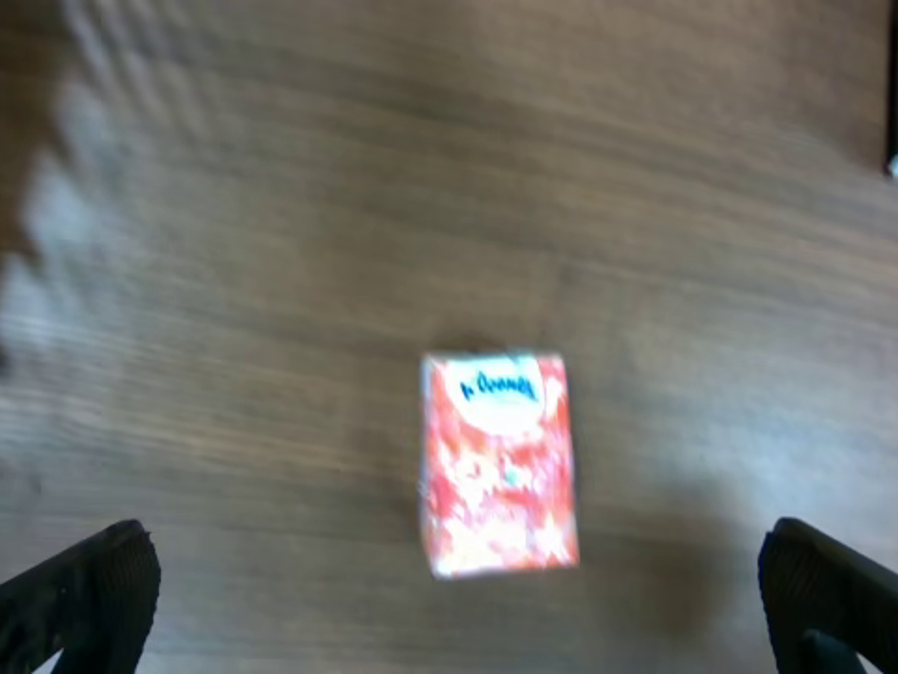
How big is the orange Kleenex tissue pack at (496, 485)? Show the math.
Physical size ≈ 7.4 cm
Opposite edges: (491, 357), (501, 572)
Apparent size = √((501 - 491)² + (572 - 357)²) = 215 px
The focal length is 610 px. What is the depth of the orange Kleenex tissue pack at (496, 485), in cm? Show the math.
Depth = focal length · physical size / apparent size = 610 · 7.4 / 215 = 21.0 cm
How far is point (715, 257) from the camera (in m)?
0.27
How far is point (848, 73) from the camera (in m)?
0.29
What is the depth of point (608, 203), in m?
0.26
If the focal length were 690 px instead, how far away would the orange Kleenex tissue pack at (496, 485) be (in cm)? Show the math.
Depth = focal length · physical size / apparent size = 690 · 7.4 / 215 = 23.7 cm
